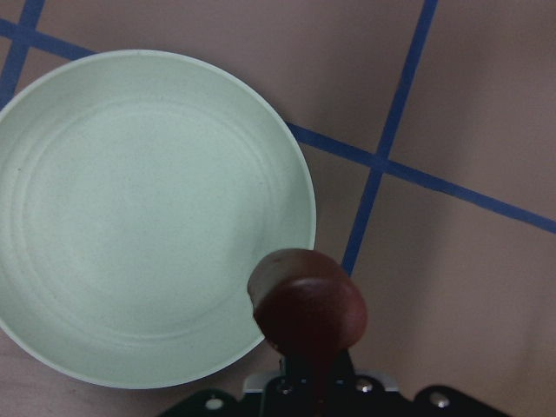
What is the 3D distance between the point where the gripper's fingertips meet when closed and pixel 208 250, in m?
0.123

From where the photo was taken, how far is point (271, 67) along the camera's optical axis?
26.8cm

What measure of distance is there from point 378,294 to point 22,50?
0.922 feet

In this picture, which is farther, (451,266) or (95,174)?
(451,266)

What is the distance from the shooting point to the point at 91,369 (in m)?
0.240

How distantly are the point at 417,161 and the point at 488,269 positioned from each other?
4.13 inches

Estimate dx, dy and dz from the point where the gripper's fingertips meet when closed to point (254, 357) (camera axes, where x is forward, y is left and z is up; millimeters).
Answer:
(119, 30, -46)

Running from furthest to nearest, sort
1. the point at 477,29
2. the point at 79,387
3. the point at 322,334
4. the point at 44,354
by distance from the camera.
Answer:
the point at 477,29, the point at 79,387, the point at 44,354, the point at 322,334

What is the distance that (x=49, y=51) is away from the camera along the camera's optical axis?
9.51 inches

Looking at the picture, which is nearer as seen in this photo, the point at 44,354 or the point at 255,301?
the point at 255,301

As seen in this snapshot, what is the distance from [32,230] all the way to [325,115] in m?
0.199

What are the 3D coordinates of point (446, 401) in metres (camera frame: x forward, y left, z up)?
(0.104, -0.043, -0.050)

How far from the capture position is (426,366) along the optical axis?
30.7cm

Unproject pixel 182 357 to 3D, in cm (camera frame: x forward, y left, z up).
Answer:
(25.6, 6.4, -9.6)

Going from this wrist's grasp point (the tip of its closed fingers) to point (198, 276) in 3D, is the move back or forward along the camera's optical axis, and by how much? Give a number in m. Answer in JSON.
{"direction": "forward", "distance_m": 0.103}

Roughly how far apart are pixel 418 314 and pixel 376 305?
35 millimetres

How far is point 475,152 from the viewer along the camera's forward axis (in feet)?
0.994

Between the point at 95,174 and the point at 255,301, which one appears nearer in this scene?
the point at 255,301

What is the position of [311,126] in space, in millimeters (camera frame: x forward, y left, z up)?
(276, -20, 56)

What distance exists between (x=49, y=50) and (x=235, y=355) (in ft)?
0.716

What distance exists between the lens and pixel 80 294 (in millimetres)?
249

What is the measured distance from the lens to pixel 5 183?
9.01 inches

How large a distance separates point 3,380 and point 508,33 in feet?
1.385

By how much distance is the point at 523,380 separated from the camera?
1.071ft

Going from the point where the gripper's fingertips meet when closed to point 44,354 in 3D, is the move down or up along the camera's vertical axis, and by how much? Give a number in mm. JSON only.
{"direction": "down", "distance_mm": 26}

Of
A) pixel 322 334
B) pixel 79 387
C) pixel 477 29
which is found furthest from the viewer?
pixel 477 29

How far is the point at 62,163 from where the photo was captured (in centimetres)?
24.1
